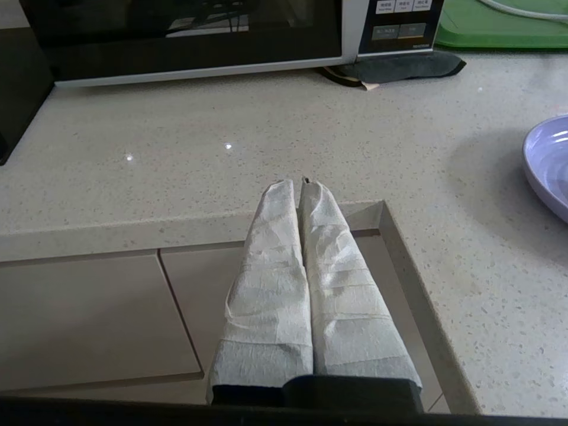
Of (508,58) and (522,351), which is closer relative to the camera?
(522,351)

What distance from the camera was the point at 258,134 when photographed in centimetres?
43.0

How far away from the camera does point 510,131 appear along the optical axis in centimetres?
43.7

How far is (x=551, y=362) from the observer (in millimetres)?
254

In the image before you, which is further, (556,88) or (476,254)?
(556,88)

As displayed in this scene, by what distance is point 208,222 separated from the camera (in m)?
0.334

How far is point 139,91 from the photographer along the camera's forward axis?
503mm

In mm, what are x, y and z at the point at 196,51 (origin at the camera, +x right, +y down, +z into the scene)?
(-110, -202, 471)

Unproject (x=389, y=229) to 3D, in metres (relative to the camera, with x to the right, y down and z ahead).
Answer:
(0.093, 0.015, 0.350)

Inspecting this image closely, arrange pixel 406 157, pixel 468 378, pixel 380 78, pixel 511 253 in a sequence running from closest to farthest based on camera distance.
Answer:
pixel 468 378 → pixel 511 253 → pixel 406 157 → pixel 380 78

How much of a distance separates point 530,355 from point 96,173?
39.5 centimetres

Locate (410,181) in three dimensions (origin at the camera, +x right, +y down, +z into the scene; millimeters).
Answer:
(122, -31, 379)

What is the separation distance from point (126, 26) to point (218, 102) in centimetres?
13.6

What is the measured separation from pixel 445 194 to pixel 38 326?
44.2 cm

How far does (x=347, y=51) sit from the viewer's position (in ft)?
1.630

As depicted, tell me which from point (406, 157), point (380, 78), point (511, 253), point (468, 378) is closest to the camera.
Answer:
point (468, 378)

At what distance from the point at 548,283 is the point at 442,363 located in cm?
10.8

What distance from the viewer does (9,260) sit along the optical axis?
0.322 meters

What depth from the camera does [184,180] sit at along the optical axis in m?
0.369

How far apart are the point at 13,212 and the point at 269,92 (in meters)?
0.328

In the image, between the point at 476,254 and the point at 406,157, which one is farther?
the point at 406,157

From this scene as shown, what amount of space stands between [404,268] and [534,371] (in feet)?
0.354

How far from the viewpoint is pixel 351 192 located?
366mm
